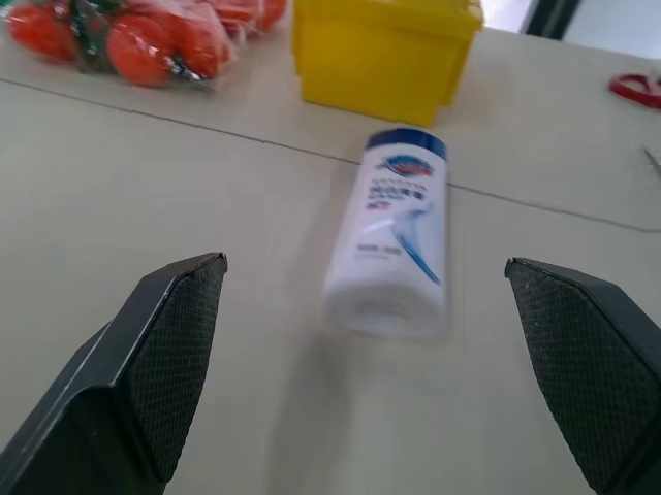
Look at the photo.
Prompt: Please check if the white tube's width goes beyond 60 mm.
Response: No.

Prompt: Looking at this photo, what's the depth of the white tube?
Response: 158 mm.

